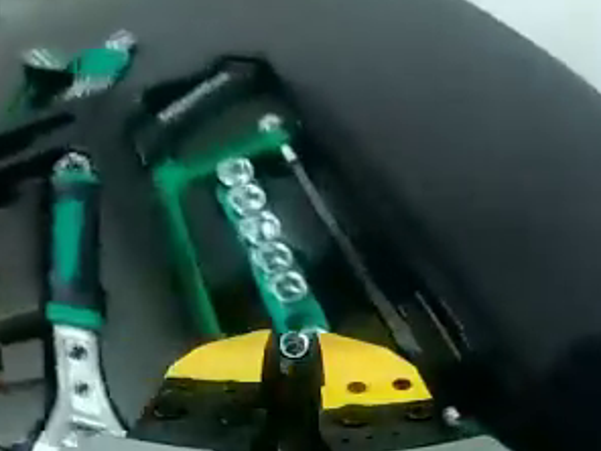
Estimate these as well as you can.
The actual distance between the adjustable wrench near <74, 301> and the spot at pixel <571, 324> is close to 207 mm.
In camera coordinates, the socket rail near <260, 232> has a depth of 178 mm.
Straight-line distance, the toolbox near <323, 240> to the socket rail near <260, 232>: 26 mm.
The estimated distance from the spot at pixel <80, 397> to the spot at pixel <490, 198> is 212 mm.
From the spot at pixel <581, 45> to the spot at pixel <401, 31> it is 165 mm.
